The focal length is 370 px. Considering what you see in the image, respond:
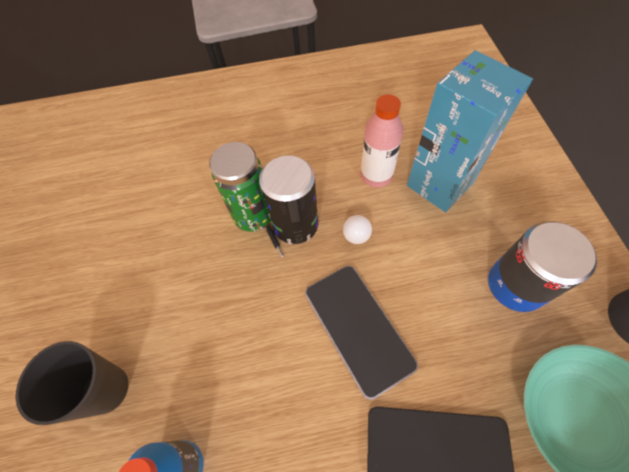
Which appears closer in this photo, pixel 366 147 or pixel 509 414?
pixel 509 414

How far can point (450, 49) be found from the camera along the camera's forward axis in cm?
70.5

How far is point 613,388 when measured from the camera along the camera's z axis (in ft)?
1.367

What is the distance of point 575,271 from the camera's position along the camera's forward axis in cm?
37.9

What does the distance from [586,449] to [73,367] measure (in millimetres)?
575

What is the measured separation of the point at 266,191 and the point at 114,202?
0.971ft

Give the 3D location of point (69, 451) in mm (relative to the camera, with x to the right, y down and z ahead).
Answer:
(-279, 245, 424)

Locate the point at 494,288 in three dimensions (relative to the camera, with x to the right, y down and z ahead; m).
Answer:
(0.228, 0.066, 0.472)

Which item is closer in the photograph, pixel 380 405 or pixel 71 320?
pixel 380 405

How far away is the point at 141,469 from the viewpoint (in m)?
0.319

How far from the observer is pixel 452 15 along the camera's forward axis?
2.022 m

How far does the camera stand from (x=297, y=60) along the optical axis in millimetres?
710

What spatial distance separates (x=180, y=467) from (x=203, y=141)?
47.4cm

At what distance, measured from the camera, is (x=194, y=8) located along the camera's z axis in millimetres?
1386

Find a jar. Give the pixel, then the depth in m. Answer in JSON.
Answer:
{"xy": [240, 185], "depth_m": 0.443}

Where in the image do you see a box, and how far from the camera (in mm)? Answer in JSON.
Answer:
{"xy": [464, 127], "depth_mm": 412}

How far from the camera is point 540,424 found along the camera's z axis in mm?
406

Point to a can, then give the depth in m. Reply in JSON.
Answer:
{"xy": [290, 198], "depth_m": 0.425}

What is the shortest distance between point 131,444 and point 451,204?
504 mm

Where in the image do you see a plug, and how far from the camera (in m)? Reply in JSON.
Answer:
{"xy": [274, 240], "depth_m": 0.526}

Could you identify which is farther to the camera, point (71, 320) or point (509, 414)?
point (71, 320)
